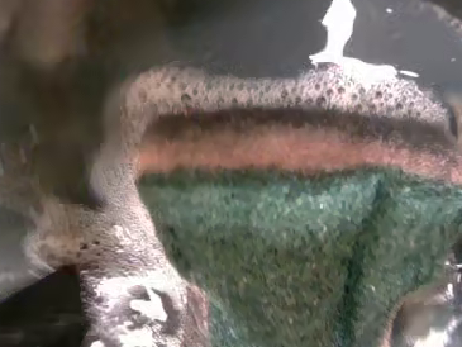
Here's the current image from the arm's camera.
[request] The wet foamy sponge at [301, 231] within 7.4 cm of the fingers' ends?
[reply] Yes
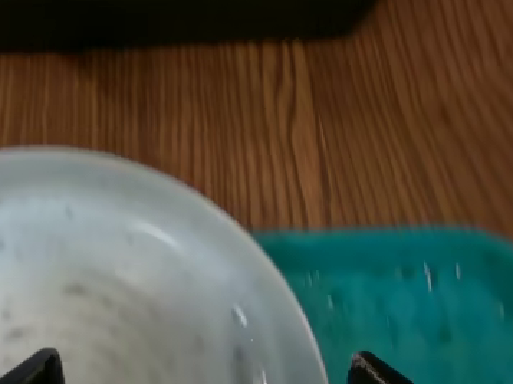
[request] The light-blue-rimmed plate at [35, 307] within 20 cm of the fingers' ends?
[reply] Yes
